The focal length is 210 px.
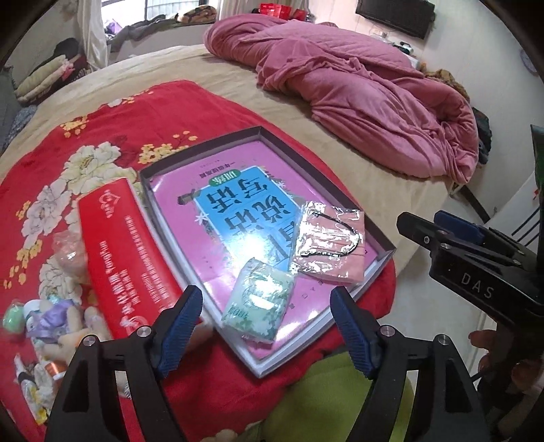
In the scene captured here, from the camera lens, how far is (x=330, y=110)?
39.3 centimetres

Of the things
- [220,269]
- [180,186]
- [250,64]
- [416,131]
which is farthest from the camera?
[250,64]

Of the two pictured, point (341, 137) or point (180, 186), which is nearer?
point (180, 186)

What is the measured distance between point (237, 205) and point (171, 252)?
0.109 m

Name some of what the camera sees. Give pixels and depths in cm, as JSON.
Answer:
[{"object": "long red tissue box", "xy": [126, 258], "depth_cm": 13.7}, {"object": "red floral blanket", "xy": [102, 136], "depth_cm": 33.1}, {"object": "crumpled pink duvet", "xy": [357, 95], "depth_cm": 35.3}, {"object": "shallow grey-rimmed tray", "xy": [201, 150], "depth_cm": 30.5}, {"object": "green tissue pack", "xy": [258, 303], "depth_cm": 18.9}, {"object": "pink face mask", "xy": [332, 248], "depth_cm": 24.2}]

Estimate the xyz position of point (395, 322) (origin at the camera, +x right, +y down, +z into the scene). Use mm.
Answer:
(521, 368, 690)

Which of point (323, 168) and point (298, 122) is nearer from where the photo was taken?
point (323, 168)

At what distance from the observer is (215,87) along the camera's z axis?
0.524 meters

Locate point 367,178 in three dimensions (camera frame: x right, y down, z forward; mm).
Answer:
(190, -105, 364)

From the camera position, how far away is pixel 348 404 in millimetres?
134

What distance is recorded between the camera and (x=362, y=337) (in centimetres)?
7.3

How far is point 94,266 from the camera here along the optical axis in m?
0.126

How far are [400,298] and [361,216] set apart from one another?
2.404 feet

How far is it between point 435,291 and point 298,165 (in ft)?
3.376

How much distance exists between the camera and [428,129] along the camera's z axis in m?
0.410

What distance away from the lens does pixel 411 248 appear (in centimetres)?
33.0

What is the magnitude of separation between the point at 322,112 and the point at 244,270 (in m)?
0.408

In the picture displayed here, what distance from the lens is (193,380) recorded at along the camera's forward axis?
0.513 ft
